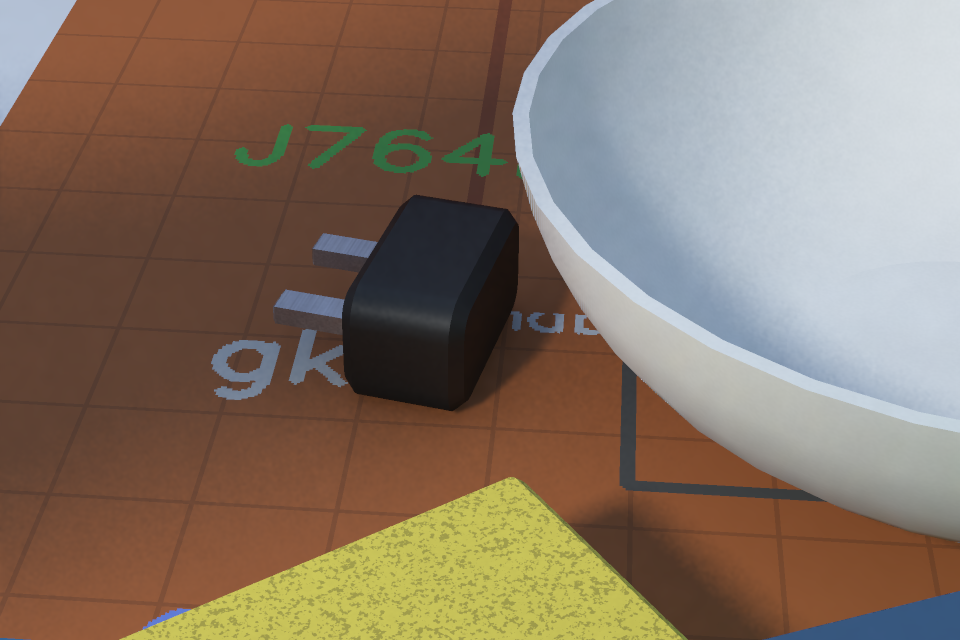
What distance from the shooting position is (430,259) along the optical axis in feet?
1.160

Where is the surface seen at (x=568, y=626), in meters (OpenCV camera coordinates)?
(0.013, 0.045, 0.265)

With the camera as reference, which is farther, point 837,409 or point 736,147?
point 736,147

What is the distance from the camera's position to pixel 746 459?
0.305 m

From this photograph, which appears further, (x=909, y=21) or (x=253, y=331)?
(x=909, y=21)

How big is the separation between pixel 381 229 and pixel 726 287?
3.18 inches

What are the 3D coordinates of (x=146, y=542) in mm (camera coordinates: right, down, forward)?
(-59, 40, 324)

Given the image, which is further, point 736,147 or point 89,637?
point 736,147

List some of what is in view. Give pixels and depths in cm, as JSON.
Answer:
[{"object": "charger", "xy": [417, 300], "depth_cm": 34.3}]

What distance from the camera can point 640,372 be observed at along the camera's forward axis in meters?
0.308

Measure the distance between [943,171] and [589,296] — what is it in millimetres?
139

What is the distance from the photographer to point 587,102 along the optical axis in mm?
371

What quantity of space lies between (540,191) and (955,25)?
0.145 m

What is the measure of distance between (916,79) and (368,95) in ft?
0.448

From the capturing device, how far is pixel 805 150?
1.332ft

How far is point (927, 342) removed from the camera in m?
0.370

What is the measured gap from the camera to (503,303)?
371 mm

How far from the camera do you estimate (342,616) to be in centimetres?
26.7
